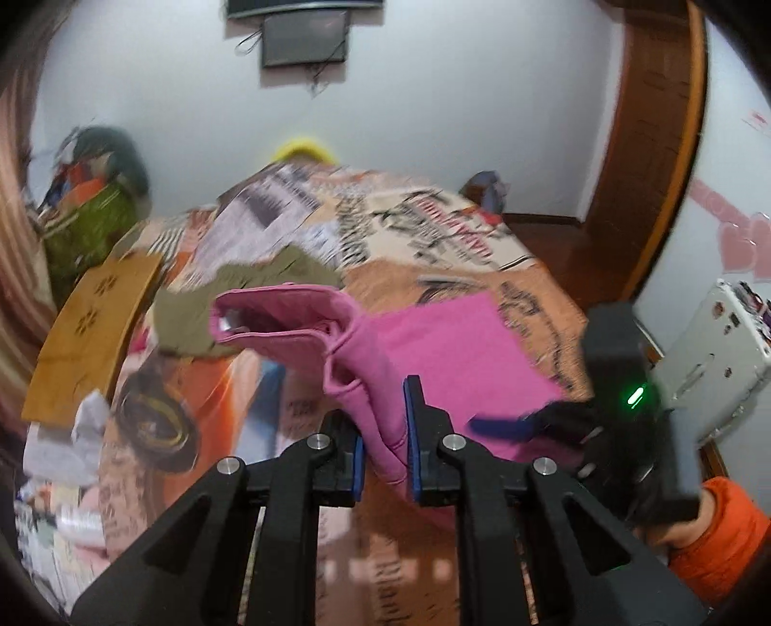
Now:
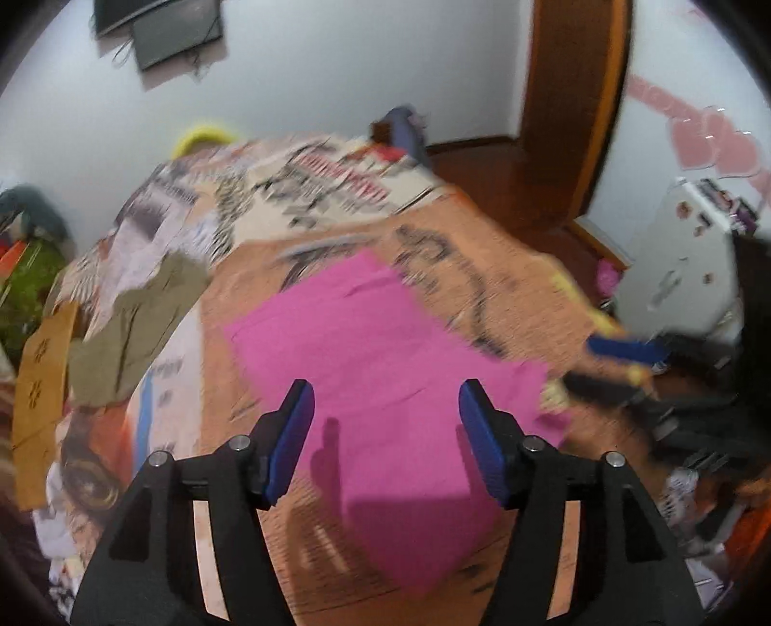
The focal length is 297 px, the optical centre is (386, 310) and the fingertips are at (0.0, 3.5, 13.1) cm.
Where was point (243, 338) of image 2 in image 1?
[383, 335]
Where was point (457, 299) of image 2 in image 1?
[542, 345]
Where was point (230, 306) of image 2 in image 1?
[371, 307]
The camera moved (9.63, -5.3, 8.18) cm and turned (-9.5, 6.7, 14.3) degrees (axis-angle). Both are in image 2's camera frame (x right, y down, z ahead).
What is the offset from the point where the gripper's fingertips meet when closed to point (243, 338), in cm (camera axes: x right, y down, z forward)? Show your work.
In image 1: (383, 335)
Lens distortion: too large to triangulate
Depth by eye ≈ 25.1 cm
Right of the camera ≈ -13.3 cm
Down from the camera ≈ 2.5 cm
Offset = (right, down, depth) - fingertips = (-13.3, 2.5, 25.1) - (0.0, 3.5, 13.1) = (-13.3, -1.0, 12.0) cm
Between the fingers? no
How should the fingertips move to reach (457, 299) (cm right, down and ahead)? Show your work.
In image 1: (542, 345)
Lens distortion: too large to triangulate
Depth by eye ≈ 31.9 cm
Right of the camera = (x - centre x) × depth / focal length = (457 - 386) × 31.9 / 297 = 7.6 cm
Down from the camera = (y - centre y) × depth / focal length = (299 - 310) × 31.9 / 297 = -1.2 cm
Offset = (right, down, depth) - fingertips = (7.6, -1.2, 31.9) - (0.0, 3.5, 13.1) = (7.6, -4.7, 18.8) cm
Between the fingers? no
